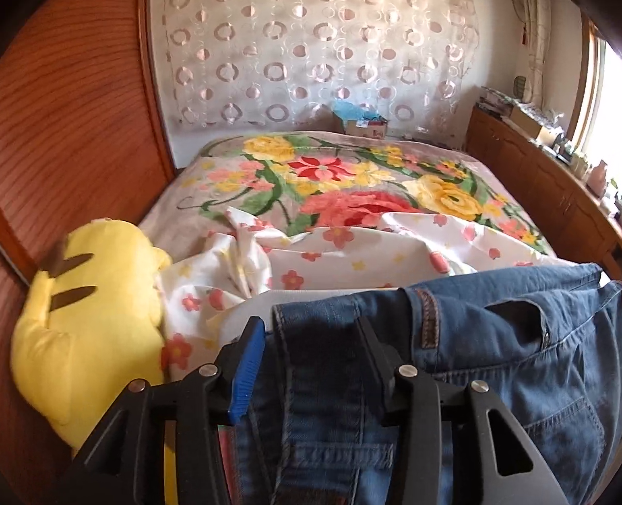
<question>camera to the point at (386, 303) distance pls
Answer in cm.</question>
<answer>Roughly 13.4 cm</answer>
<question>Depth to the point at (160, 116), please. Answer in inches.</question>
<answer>Roughly 26.8 in</answer>
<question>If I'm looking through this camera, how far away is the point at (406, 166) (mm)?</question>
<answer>Roughly 935 mm</answer>
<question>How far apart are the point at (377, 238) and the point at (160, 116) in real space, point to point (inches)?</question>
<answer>Roughly 33.6 in</answer>
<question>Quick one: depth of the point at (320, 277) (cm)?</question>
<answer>Roughly 42.9 cm</answer>
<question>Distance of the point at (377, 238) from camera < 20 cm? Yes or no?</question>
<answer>No</answer>
